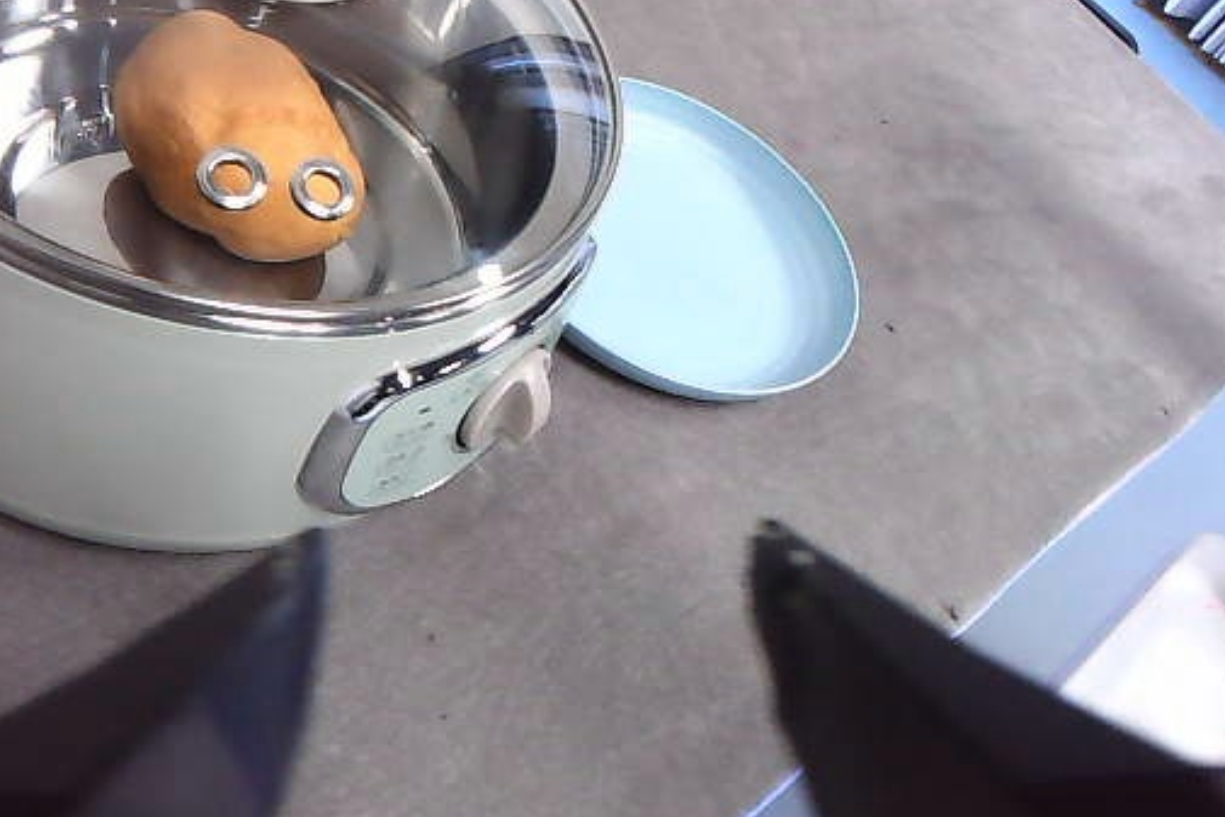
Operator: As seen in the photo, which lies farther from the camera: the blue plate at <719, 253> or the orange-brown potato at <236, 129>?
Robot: The blue plate is further away.
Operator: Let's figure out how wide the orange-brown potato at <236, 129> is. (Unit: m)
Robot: 0.094 m
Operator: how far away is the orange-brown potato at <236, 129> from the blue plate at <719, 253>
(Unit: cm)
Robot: I'd say 27.8 cm.
